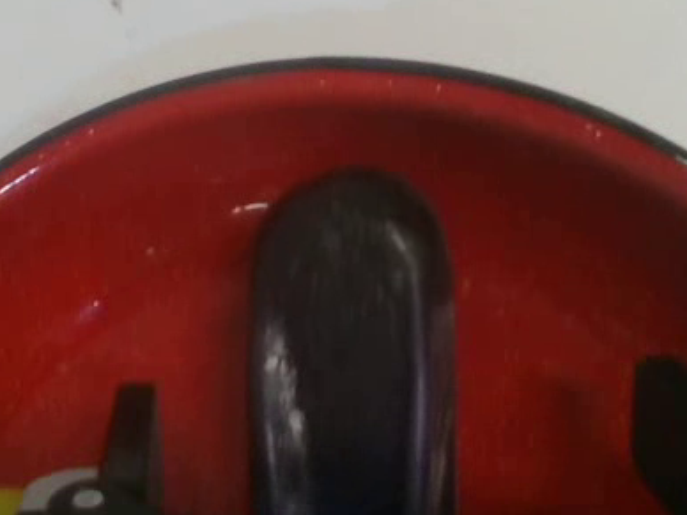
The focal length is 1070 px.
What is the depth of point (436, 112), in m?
0.207
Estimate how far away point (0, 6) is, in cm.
27.6
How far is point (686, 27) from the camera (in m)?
0.231
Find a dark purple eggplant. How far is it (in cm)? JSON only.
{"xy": [353, 347], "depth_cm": 21.0}
